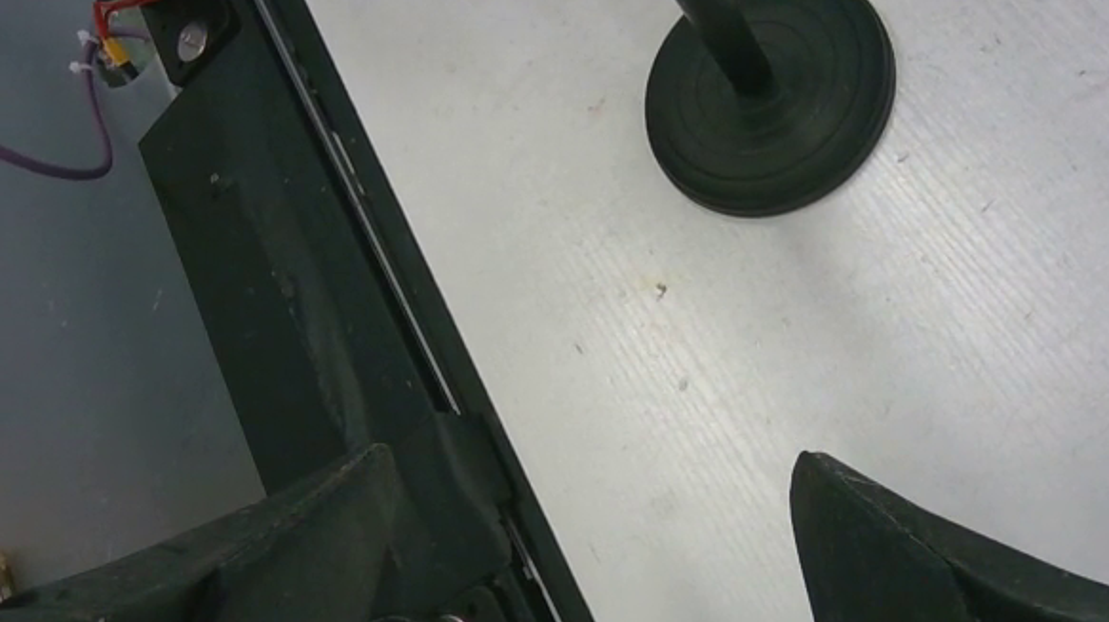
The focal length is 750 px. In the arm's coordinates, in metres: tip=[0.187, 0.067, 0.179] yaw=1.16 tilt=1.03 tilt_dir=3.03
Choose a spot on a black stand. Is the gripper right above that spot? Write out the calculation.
Black stand: at (771, 84)
Spot straight below the gripper: (790, 459)
Error right in the picture ≈ -0.002 m
Error up in the picture ≈ 0.160 m
Picture right, in the arm's axes = (cos(yaw), sin(yaw)) = (cos(1.16), sin(1.16)) = (0.399, 0.917)
Picture up, in the arm's axes = (-sin(yaw), cos(yaw)) = (-0.917, 0.399)
Move = error right × picture right + error up × picture up = -0.002 × (0.399, 0.917) + 0.160 × (-0.917, 0.399) = (-0.148, 0.062) m
Goal = tip + move = (0.187, 0.067) + (-0.148, 0.062) = (0.039, 0.129) m
Distance to move = √((-0.148)² + 0.062²) = 0.160 m
Lined up (within 0.02 m)? 0.160 ≥ 0.02, so no
